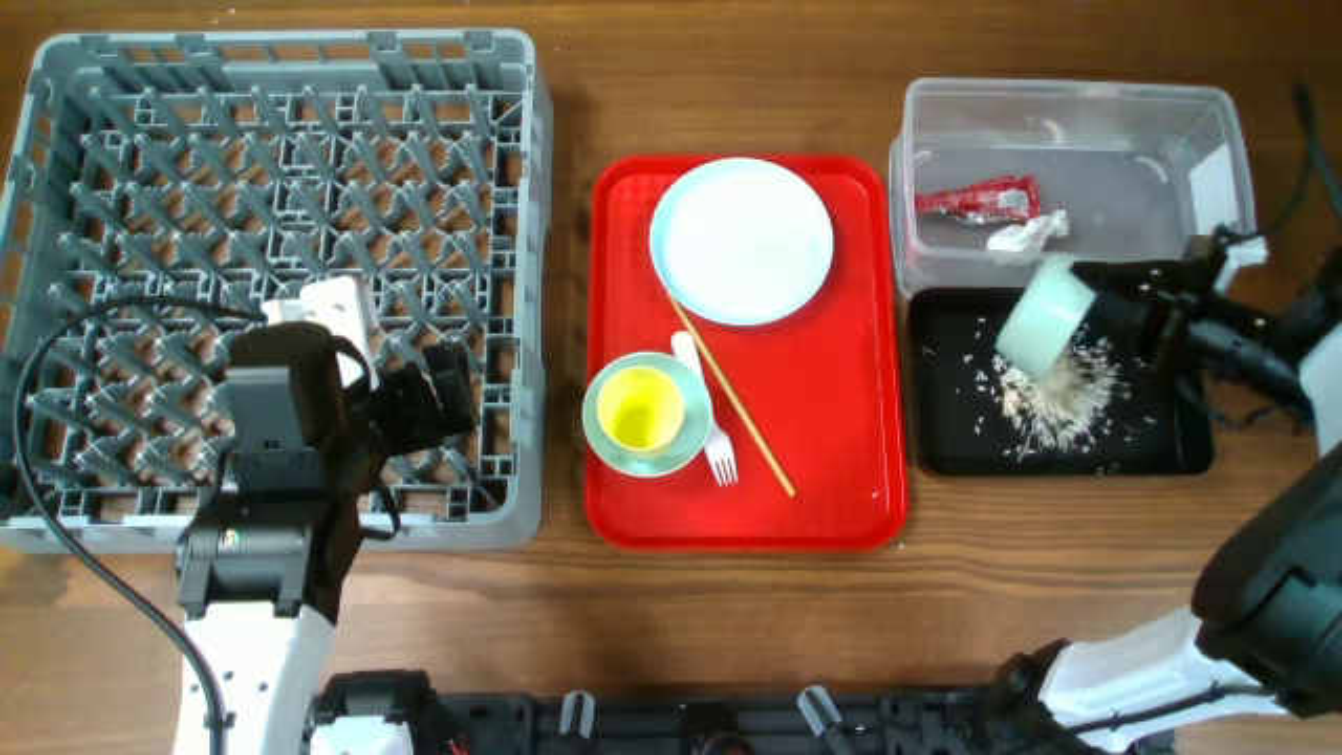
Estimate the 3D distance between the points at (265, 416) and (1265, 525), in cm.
53.4
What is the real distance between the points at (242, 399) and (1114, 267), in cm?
65.8
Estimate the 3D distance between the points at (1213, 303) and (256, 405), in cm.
67.1
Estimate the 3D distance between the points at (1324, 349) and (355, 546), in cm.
61.4
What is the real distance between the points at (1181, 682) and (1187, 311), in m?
0.290
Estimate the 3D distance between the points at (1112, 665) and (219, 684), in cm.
52.4
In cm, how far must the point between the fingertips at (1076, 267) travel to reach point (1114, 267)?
2.9
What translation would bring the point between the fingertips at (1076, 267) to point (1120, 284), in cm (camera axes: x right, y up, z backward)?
3.3, -1.5, 0.8
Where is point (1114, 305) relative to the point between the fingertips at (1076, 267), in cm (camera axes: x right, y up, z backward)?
1.5, -3.4, 3.5
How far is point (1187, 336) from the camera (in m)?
0.728
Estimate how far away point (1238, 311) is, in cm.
71.6
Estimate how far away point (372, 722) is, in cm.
66.3
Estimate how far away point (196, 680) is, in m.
0.471
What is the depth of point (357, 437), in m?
0.612
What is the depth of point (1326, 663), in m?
0.460
